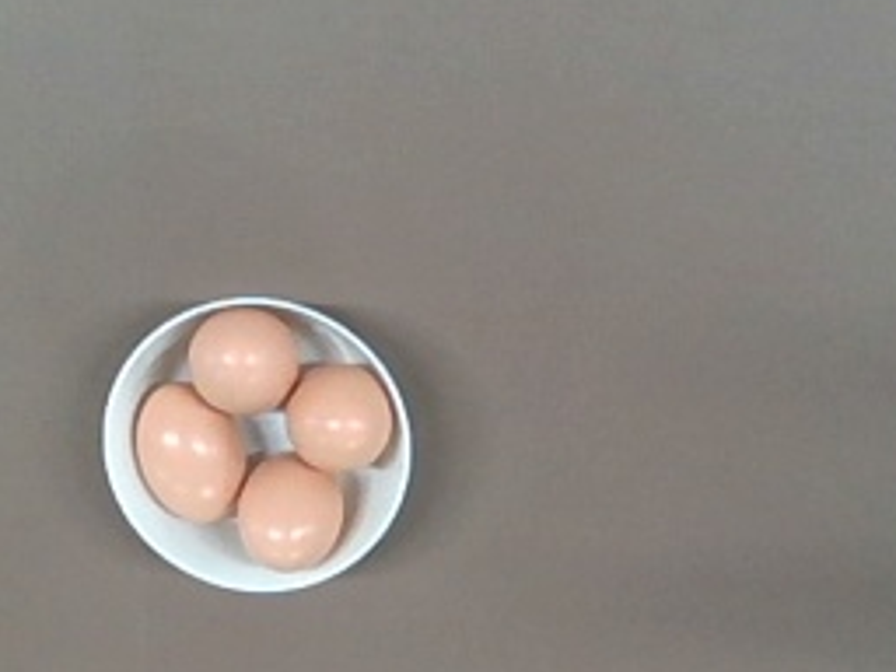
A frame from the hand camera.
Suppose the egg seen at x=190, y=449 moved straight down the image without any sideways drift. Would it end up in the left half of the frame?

yes

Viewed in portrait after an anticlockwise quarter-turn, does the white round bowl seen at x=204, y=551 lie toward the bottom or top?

bottom

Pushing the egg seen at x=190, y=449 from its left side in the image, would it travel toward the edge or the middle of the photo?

the middle

